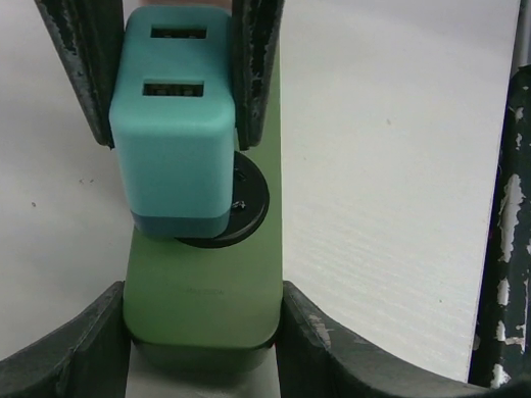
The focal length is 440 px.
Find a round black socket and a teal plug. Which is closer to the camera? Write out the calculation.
Round black socket: at (248, 206), depth ≈ 13.4 cm
Teal plug: at (174, 143), depth ≈ 8.7 cm
Compare the depths: 8.7 < 13.4
Answer: teal plug
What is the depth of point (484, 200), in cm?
19.0
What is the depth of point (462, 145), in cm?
20.4
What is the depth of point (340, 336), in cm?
9.7
